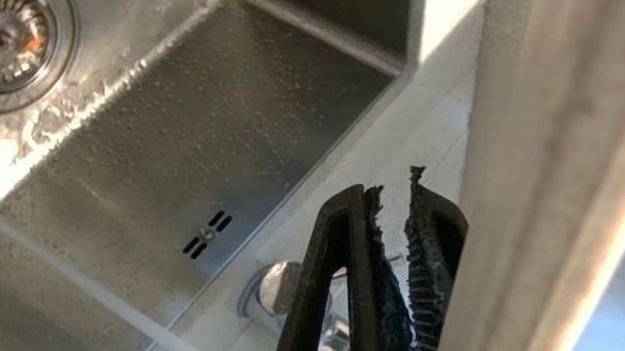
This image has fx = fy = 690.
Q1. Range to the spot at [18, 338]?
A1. Maybe 0.528 meters.

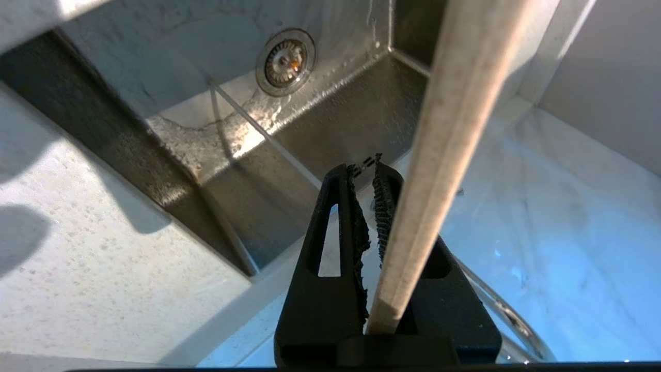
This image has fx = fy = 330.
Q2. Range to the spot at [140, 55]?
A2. Maybe 0.390 meters.

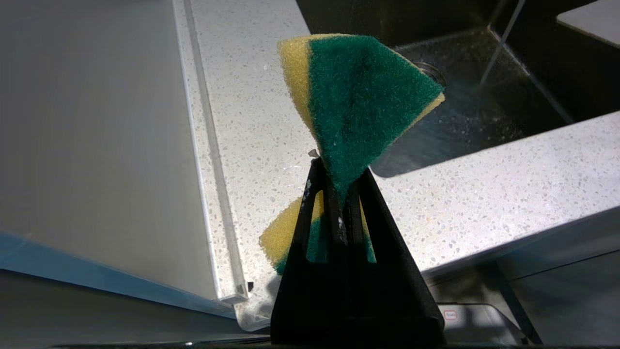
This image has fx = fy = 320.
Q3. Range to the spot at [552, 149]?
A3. Maybe 0.344 meters.

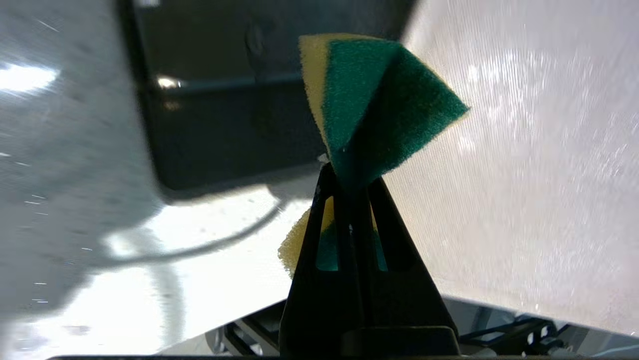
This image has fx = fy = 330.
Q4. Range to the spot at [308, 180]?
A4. Maybe 0.226 meters.

